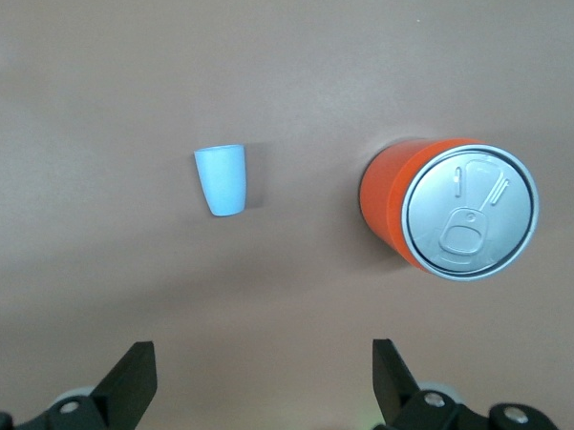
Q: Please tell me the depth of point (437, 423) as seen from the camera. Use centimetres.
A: I'd estimate 9.7 cm.
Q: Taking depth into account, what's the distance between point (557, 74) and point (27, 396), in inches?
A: Around 43.7 in.
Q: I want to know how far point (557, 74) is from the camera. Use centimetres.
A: The camera is 60.0 cm from point (557, 74).
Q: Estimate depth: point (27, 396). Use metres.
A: It's about 0.704 m away.
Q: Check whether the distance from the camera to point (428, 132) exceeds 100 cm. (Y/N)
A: N
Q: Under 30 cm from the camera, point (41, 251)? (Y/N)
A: N
